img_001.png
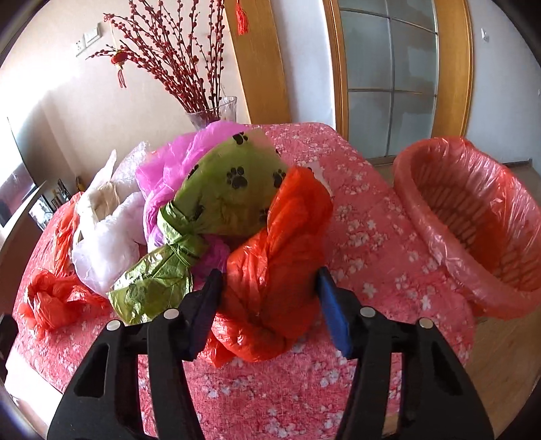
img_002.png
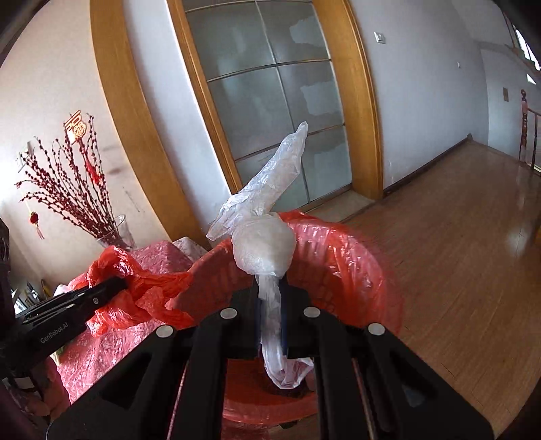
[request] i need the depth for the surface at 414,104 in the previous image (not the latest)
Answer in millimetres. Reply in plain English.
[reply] About 1008 mm from the camera.
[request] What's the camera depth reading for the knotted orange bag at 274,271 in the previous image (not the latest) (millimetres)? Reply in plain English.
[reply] Close to 99 mm.
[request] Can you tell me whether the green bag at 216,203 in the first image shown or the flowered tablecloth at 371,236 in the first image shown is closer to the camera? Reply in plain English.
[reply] Going with the green bag.
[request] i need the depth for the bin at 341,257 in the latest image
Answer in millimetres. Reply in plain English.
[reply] The bin at 341,257 in the latest image sits about 276 mm away.
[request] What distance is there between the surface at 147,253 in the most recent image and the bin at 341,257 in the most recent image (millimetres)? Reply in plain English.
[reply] They're about 377 mm apart.
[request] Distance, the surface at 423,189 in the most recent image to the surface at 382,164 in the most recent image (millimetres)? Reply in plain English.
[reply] approx 524 mm
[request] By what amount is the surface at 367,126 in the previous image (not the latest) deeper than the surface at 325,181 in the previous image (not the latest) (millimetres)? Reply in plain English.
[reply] 934 mm farther.
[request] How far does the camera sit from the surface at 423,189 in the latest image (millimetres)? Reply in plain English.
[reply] The surface at 423,189 in the latest image sits about 1399 mm away.
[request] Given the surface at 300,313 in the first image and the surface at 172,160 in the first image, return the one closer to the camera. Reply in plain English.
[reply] That would be the surface at 300,313 in the first image.
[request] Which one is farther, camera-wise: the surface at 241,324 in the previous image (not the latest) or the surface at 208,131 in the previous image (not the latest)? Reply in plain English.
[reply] The surface at 208,131 in the previous image (not the latest) sits farther back.
